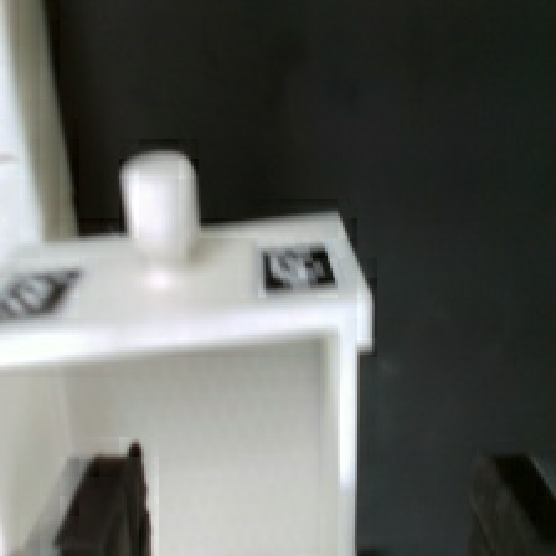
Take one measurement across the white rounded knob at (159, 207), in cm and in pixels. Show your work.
Actual size: about 1.9 cm
Edges: (125, 210), (197, 204)
Apparent size = sqrt((197 - 125)^2 + (210 - 204)^2) = 72 px
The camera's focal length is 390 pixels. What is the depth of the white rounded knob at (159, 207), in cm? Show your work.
Distance = focal length * actual size / apparent size = 390 * 1.9 / 72 = 10.3 cm
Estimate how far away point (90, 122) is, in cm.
17.5
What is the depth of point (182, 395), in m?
0.154
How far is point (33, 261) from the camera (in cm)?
12.0
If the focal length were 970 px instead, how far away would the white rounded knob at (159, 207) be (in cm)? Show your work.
Distance = focal length * actual size / apparent size = 970 * 1.9 / 72 = 25.6 cm
